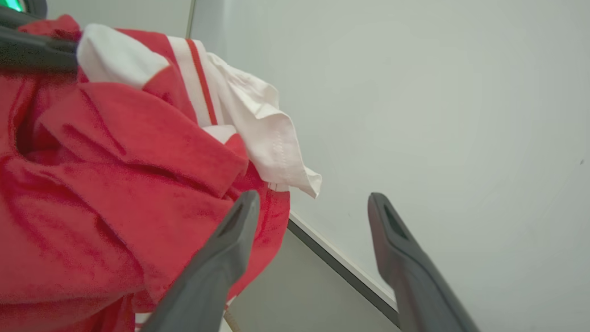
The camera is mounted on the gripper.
From where this photo was taken, how far away is pixel <347, 235>, in centimeters? Digits only.
Answer: 81.8
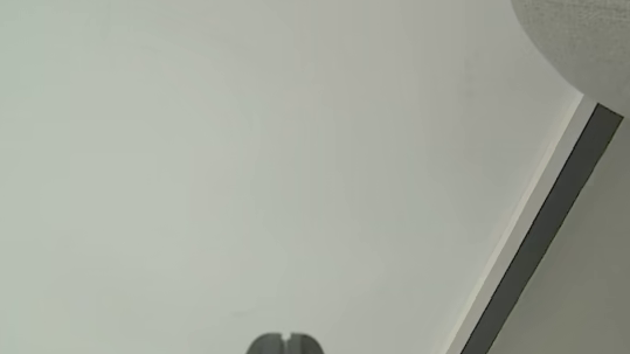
From where this photo was taken, how far away is pixel <580, 96>, in centimeters? Digits only.
Answer: 72.6
